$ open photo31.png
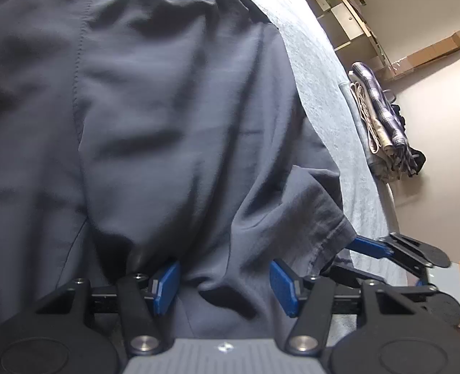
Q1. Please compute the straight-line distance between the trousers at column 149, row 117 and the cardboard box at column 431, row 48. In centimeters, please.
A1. 194.3

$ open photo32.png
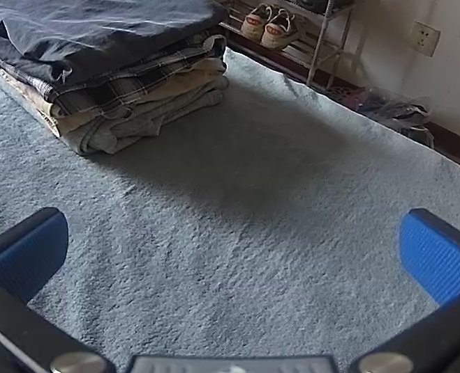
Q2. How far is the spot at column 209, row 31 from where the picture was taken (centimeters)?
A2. 49.6

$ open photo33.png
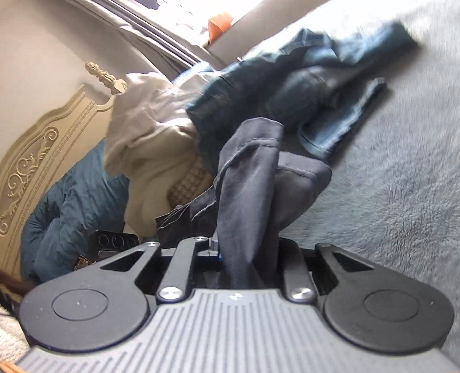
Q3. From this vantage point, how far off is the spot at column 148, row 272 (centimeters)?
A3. 7.4

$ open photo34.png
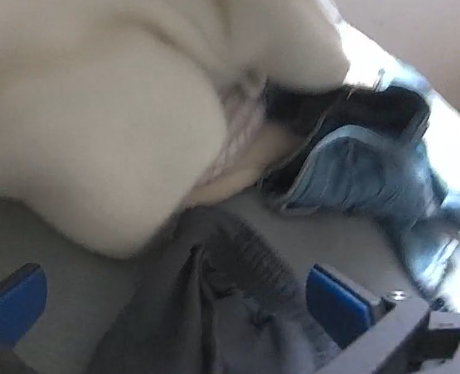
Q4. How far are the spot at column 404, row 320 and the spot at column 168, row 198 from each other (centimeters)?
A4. 13.8

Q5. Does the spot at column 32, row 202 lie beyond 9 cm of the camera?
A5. Yes.

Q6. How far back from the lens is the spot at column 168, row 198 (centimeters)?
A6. 20.6

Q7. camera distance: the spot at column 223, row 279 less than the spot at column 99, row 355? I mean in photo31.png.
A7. No.

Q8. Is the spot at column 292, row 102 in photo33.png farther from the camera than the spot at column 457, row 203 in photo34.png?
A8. No.

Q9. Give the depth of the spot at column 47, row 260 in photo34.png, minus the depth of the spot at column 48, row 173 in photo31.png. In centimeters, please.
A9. 8.2

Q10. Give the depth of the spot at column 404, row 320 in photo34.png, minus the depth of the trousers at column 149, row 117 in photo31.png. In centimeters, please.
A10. -5.7

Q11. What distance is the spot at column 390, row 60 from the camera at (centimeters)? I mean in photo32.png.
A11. 144.3

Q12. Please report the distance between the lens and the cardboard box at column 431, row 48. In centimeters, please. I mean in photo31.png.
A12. 119.9

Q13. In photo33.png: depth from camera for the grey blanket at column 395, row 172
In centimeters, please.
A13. 15.5

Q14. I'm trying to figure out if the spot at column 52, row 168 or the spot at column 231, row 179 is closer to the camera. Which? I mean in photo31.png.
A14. spot at column 52, row 168

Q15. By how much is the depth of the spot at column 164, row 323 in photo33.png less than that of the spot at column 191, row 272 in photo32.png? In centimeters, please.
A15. 38.6

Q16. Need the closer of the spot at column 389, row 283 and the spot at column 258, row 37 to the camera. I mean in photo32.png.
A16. spot at column 389, row 283

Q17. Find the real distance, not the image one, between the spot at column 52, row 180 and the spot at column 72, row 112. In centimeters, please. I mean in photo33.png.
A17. 43.9

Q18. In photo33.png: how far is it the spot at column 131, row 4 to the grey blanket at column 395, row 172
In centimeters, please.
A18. 195.8

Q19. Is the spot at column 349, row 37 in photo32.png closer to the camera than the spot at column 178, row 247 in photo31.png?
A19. No.

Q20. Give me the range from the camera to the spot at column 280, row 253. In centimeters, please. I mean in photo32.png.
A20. 46.8

